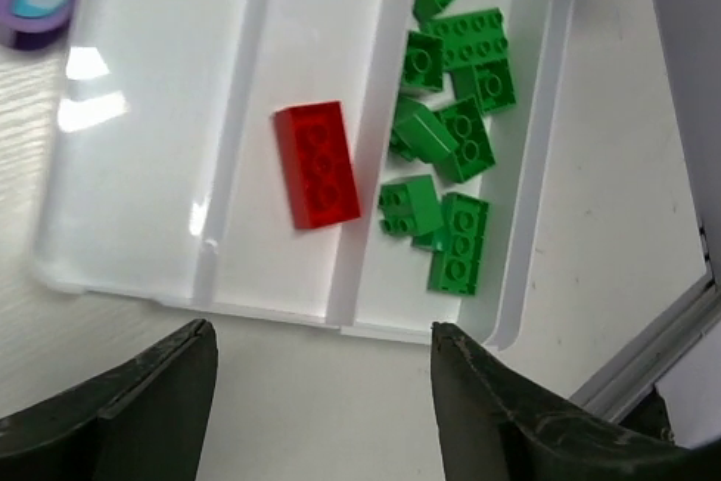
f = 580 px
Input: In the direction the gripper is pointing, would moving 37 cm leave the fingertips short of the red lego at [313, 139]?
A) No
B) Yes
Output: A)
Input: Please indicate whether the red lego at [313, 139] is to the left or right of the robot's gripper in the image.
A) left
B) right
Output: A)
